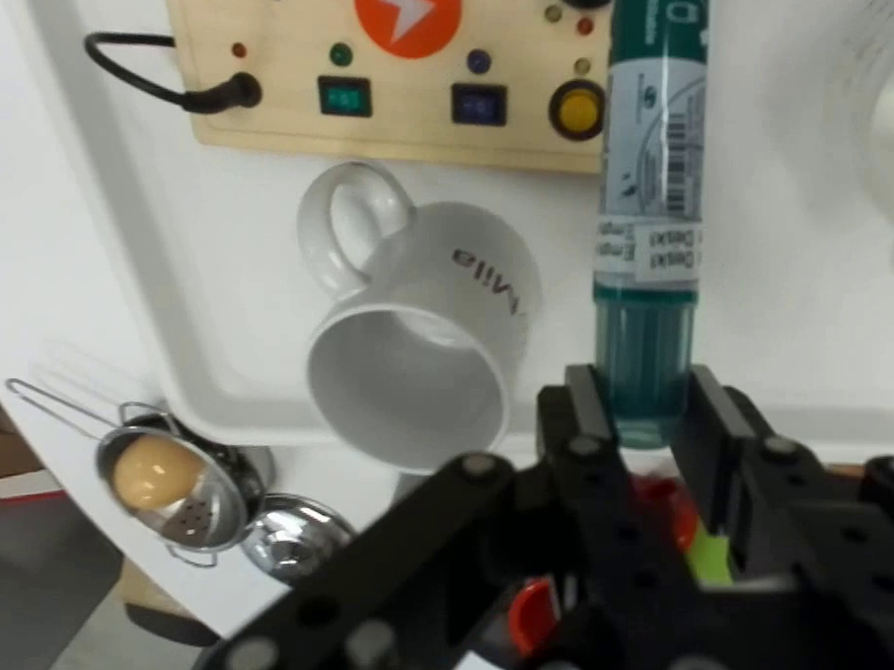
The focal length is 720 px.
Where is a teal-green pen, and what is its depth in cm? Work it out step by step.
Location: (654, 166)
Opposite edges: (598, 209), (701, 216)
Size in the image = √((701 − 598)² + (216 − 209)²) = 103 px
Physical size ≈ 2.2 cm
Distance from the camera = focal length × physical size / size in the image = 720 × 2.2 / 103 = 15.4 cm
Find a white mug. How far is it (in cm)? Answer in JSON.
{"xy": [472, 265], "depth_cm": 29.7}
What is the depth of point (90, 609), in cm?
78.7
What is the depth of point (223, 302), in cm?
39.2
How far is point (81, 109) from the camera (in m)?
0.335
